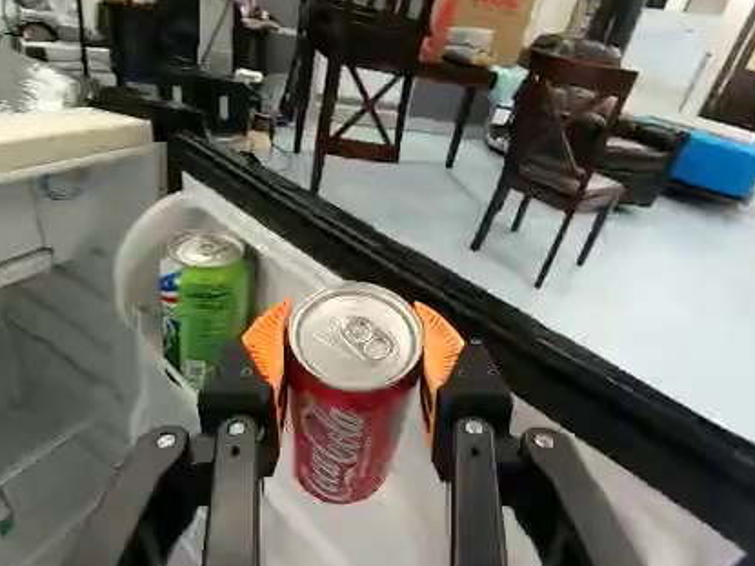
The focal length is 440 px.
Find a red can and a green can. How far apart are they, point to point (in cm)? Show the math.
Red can: pixel (355, 337), depth ≈ 16.9 cm
Green can: pixel (215, 266), depth ≈ 30.3 cm
Offset in the image plane ≈ 10.1 cm
Depth offset = 30.3 - 16.9 = 13.4 cm
Total distance = √(offset in the image plane² + depth offset²) = √(10.1² + 13.4²) = 16.8 cm
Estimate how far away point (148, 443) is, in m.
0.120
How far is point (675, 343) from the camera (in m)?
1.712
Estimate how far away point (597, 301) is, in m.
1.864
